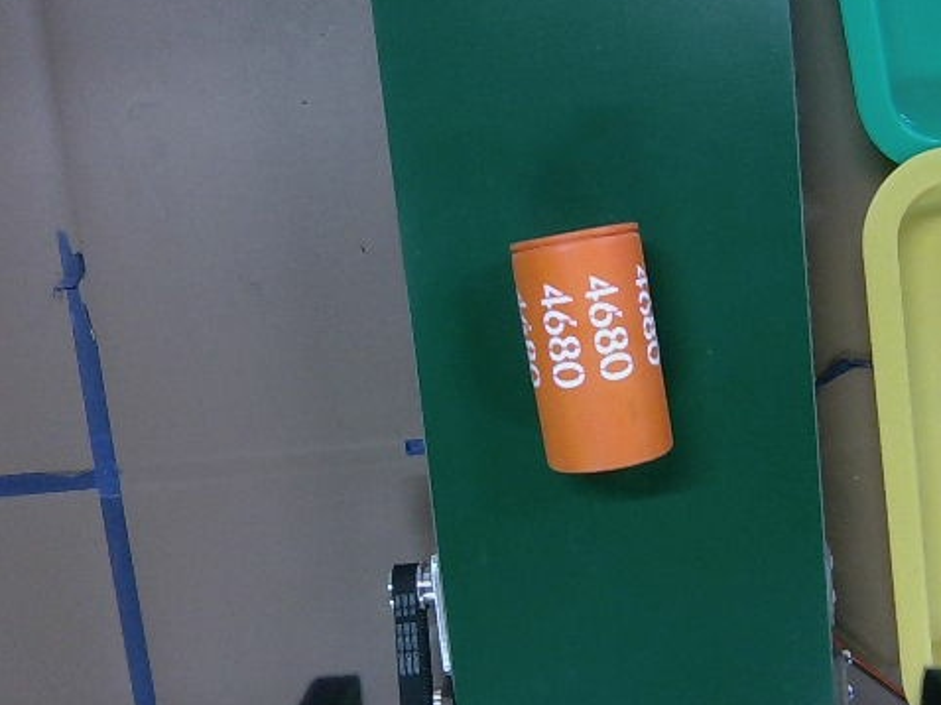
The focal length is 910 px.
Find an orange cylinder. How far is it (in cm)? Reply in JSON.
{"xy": [585, 296], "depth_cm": 30.4}
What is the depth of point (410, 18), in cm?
32.2
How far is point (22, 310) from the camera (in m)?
0.408
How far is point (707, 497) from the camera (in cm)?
34.6
